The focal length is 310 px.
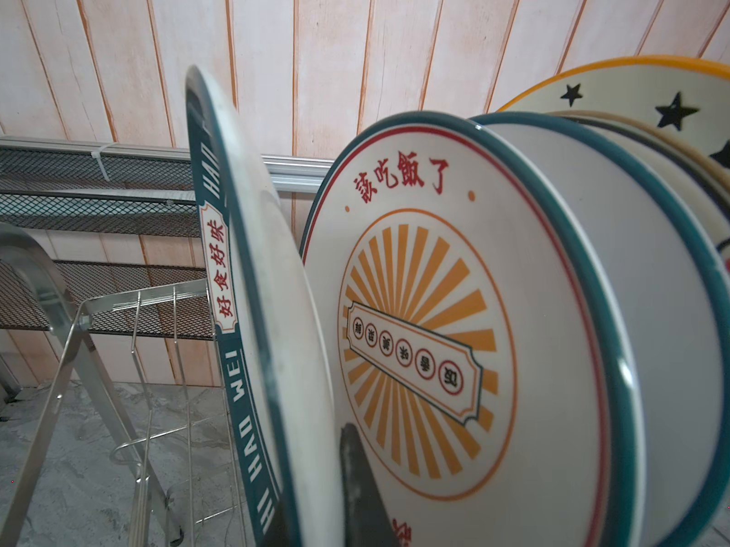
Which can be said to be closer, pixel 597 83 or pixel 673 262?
pixel 673 262

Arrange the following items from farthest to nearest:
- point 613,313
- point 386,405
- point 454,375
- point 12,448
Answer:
point 12,448 → point 386,405 → point 454,375 → point 613,313

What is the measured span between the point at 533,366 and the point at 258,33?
36.3 centimetres

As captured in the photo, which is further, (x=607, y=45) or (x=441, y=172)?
(x=607, y=45)

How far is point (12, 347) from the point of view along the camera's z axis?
1.447 feet

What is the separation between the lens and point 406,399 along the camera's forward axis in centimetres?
15.2

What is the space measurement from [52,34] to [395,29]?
349 mm

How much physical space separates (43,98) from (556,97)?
0.483m

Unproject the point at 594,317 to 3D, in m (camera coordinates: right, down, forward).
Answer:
(0.050, 0.009, 0.075)

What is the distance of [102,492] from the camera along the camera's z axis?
0.377 m

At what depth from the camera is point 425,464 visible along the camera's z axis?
0.142 meters

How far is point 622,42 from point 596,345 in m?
0.429

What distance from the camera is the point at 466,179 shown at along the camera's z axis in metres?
0.108

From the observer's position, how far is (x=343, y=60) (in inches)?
12.76

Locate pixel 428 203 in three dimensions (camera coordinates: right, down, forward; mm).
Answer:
(25, -27, 130)

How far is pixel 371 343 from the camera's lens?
17.6cm

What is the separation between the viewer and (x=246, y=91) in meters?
0.323
